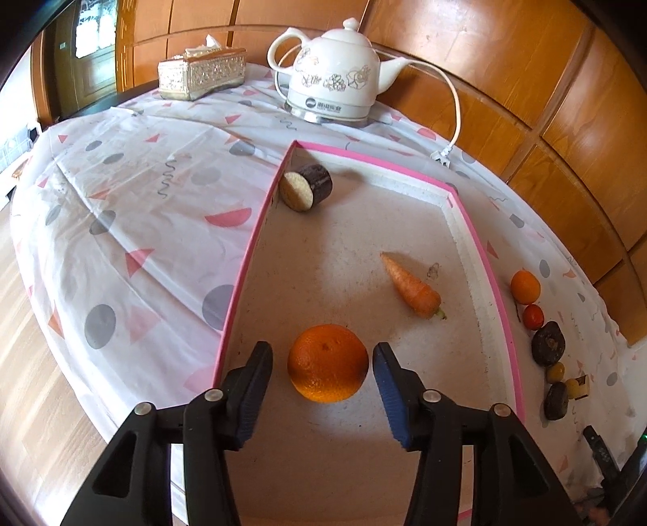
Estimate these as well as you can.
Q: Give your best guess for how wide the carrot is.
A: 1.7 cm
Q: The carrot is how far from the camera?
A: 15.8 cm
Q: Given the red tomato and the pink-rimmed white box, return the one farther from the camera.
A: the red tomato
